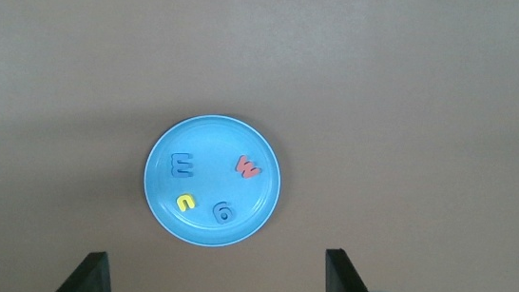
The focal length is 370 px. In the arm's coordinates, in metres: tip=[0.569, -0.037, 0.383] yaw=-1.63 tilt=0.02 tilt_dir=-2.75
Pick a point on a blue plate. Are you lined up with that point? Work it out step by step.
Blue plate: at (213, 137)
Going straight down, the gripper lands at: (230, 128)
Gap right in the picture ≈ -0.025 m
Gap up in the picture ≈ -0.014 m
Picture right, in the arm's axes = (cos(yaw), sin(yaw)) = (cos(-1.63), sin(-1.63)) = (-0.059, -0.998)
Picture up, in the arm's axes = (-sin(yaw), cos(yaw)) = (0.998, -0.059)
Move = gap right * picture right + gap up * picture up = -0.025 * (-0.059, -0.998) + (-0.014) * (0.998, -0.059) = (-0.012, 0.026) m
Target = tip + move = (0.569, -0.037) + (-0.012, 0.026) = (0.557, -0.011) m
Distance to move = sqrt((-0.012)^2 + 0.026^2) = 0.029 m
Lined up (within 0.02 m)? 0.029 >= 0.02, so no
